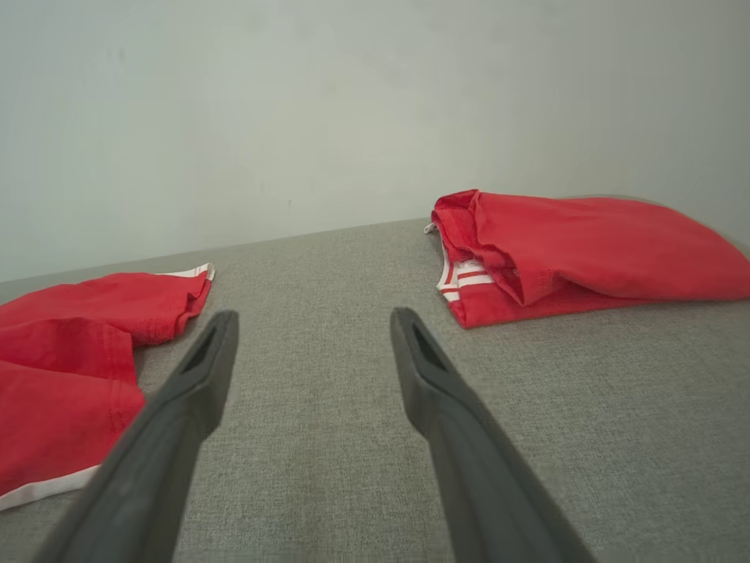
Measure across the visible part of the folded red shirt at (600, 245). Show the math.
Actual size: about 19.7 cm
Opposite edges: (446, 261), (718, 233)
Size in the image = sqrt((718 - 446)^2 + (261 - 233)^2) = 273 px
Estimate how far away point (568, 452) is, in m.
0.178
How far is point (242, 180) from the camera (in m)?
0.555
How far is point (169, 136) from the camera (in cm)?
52.7
